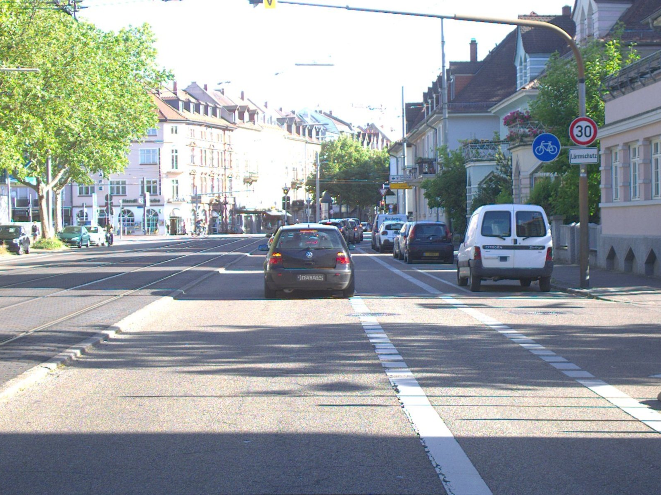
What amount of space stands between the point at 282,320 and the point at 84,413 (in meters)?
9.65

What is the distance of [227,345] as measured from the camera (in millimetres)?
16763

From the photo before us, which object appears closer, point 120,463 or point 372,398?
point 120,463

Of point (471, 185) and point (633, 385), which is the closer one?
point (633, 385)

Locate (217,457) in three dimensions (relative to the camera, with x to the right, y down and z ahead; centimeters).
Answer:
(-72, 133, 905)

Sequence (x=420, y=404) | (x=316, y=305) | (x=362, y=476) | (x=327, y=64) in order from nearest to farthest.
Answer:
(x=362, y=476) → (x=420, y=404) → (x=316, y=305) → (x=327, y=64)

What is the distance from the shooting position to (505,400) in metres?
11.8

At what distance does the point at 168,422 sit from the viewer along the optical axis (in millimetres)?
10665

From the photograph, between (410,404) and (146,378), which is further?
(146,378)

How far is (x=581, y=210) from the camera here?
146ft

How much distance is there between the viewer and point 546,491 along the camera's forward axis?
8.10 meters

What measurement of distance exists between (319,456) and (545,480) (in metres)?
1.50

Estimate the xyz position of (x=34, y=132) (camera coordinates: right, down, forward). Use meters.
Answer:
(-15.75, -6.09, 75.18)

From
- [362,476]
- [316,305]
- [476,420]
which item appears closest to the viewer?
[362,476]

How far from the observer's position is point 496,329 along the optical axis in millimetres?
18830

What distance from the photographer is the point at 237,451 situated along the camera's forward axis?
9226 millimetres

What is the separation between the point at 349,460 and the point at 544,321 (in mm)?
11675

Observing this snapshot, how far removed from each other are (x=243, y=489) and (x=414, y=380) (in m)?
5.21

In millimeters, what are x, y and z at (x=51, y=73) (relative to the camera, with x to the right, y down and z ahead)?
(-13461, -8344, 68060)

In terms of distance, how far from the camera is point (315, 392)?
1231 cm

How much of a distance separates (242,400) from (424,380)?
2.07 meters

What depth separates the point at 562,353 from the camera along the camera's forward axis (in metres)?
15.8

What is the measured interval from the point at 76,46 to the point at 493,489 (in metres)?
60.9
